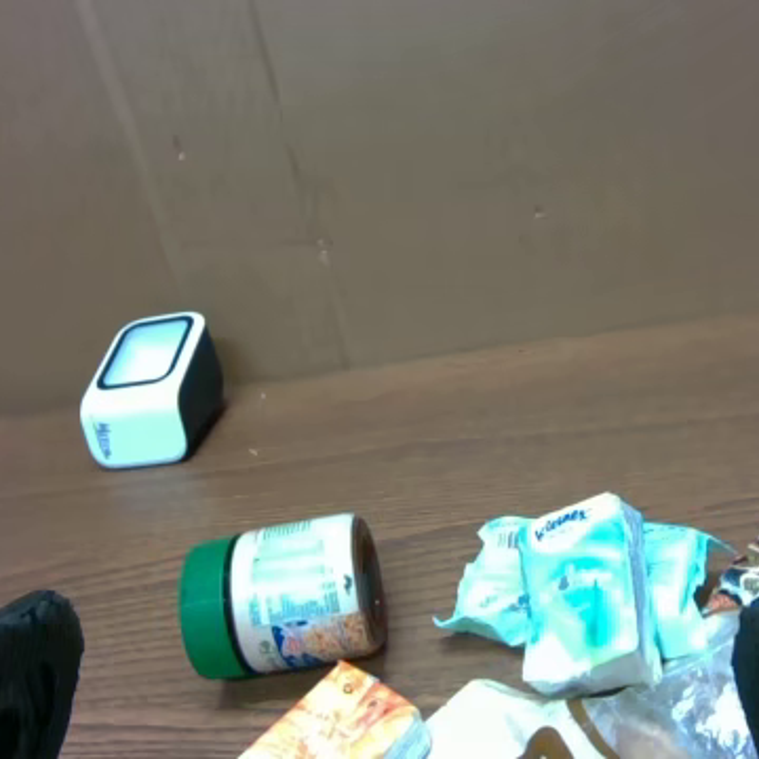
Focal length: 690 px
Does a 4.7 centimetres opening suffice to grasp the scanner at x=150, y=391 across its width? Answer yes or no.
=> no
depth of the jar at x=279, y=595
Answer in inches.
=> 11.8
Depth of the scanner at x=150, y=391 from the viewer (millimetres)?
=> 543
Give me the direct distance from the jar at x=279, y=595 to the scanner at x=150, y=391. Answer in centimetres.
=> 29.8
